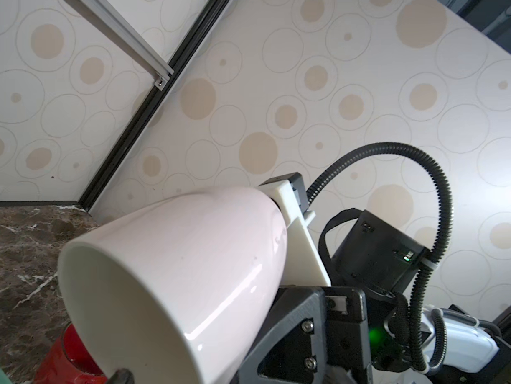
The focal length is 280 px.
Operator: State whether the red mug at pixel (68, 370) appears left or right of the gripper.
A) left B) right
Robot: A
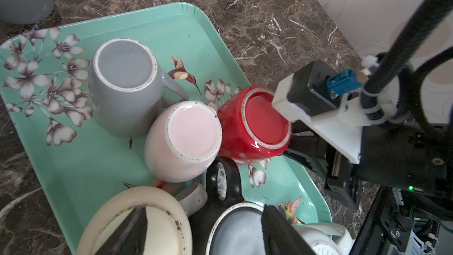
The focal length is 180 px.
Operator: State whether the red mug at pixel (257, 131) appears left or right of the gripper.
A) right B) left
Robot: A
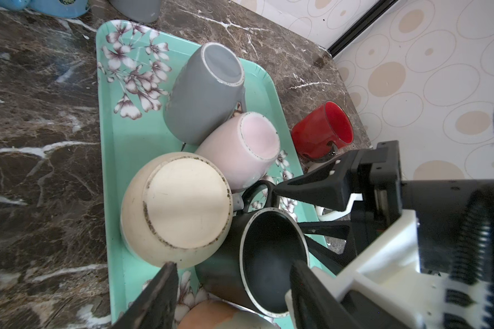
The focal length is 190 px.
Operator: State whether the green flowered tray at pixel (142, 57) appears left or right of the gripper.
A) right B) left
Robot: B
